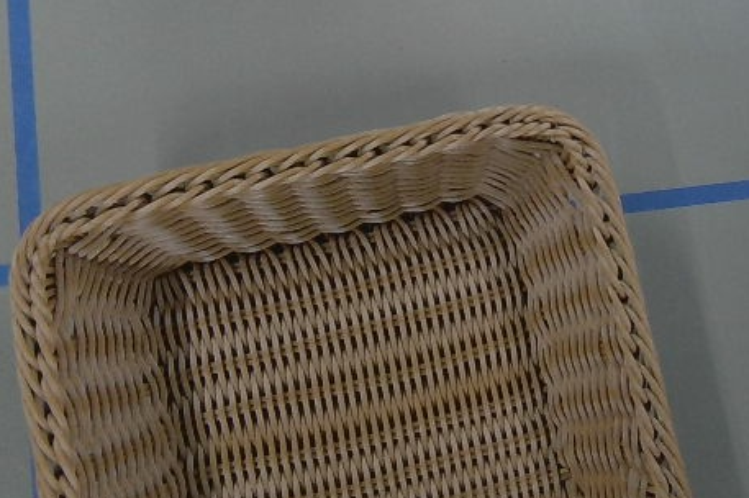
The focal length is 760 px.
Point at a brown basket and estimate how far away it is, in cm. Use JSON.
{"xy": [367, 346], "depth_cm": 36.2}
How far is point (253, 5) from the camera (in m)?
0.393
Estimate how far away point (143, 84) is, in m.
0.381
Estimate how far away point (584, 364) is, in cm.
34.3
